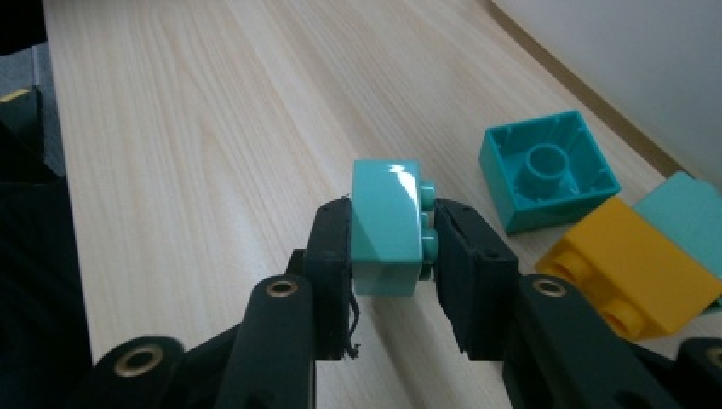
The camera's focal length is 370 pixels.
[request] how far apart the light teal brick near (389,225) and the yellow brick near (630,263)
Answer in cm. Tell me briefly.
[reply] About 6.1 centimeters, straight-line.
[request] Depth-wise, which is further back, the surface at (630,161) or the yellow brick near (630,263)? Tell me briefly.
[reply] The surface at (630,161) sits farther back.
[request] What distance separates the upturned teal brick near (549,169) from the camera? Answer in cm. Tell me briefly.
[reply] Close to 12.4 centimeters.
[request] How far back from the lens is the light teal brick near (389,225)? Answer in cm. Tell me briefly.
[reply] The depth is 9.3 centimeters.
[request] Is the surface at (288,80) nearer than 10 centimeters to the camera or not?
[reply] No
